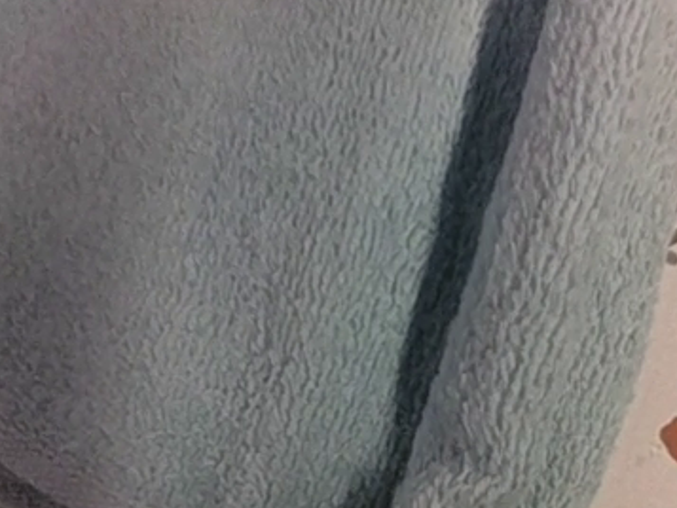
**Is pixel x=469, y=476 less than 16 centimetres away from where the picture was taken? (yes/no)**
yes

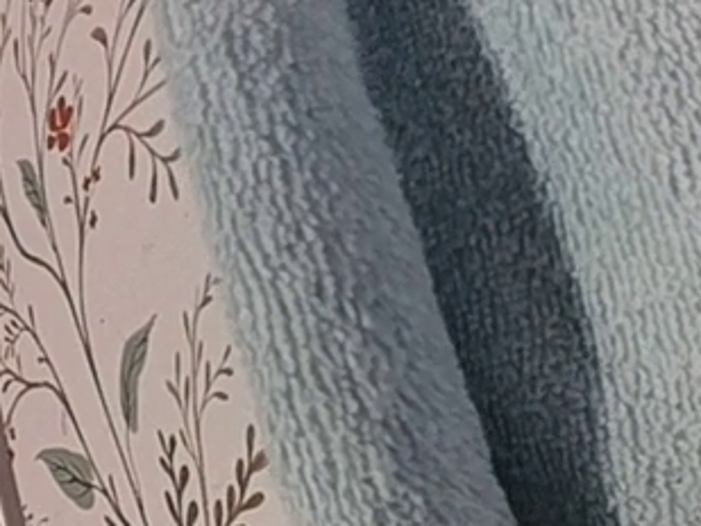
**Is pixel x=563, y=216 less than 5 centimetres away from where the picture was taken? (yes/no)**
no

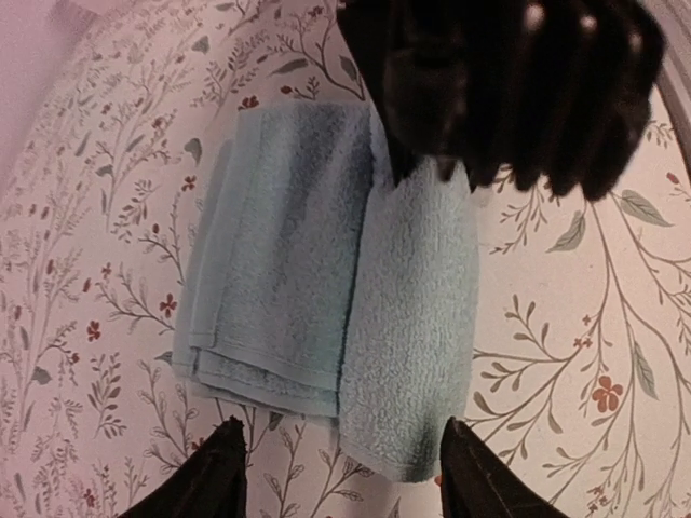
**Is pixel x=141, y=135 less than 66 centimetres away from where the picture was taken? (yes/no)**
yes

